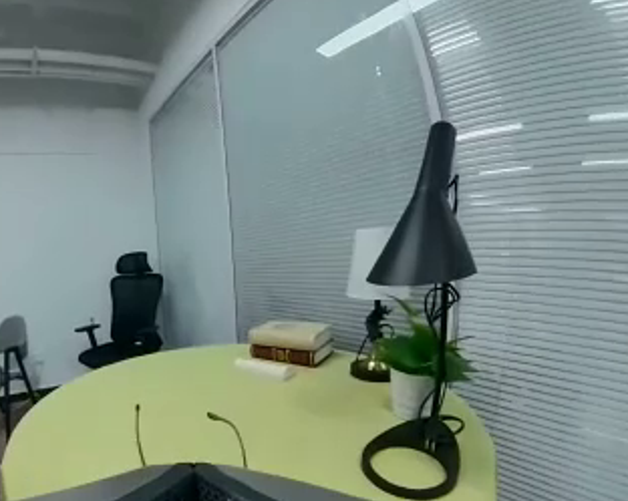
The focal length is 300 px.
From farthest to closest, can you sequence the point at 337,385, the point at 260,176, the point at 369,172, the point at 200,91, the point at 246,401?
the point at 200,91 > the point at 260,176 > the point at 369,172 > the point at 337,385 > the point at 246,401

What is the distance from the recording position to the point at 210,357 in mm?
908

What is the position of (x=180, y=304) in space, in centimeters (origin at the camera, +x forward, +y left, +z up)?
(209.7, 98.6, -39.7)

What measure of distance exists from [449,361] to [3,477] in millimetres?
751

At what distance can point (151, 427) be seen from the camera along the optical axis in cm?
44.1

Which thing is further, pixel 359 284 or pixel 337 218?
pixel 337 218

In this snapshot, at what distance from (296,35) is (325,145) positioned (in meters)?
0.56

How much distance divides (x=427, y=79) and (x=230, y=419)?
1.11 metres

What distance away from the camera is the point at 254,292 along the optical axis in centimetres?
153.2

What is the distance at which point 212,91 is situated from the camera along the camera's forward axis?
67.88 inches

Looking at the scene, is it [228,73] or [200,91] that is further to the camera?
[200,91]

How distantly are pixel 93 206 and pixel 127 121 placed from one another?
88.7cm

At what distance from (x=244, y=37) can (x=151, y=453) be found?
1889 millimetres

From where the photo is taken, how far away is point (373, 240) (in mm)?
790

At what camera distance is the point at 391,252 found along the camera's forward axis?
437 millimetres

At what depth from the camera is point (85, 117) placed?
2.08 metres

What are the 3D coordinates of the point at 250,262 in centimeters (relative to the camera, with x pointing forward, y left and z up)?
(155.0, 31.8, -5.8)

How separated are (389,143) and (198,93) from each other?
1397 mm

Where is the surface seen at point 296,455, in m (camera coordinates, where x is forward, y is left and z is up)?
(0.416, 0.007, -0.314)

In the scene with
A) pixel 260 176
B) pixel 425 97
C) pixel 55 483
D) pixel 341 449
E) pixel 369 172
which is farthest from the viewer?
pixel 260 176

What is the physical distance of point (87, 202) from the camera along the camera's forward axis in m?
2.03

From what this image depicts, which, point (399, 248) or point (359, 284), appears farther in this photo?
point (359, 284)

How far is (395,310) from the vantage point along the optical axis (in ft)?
2.97
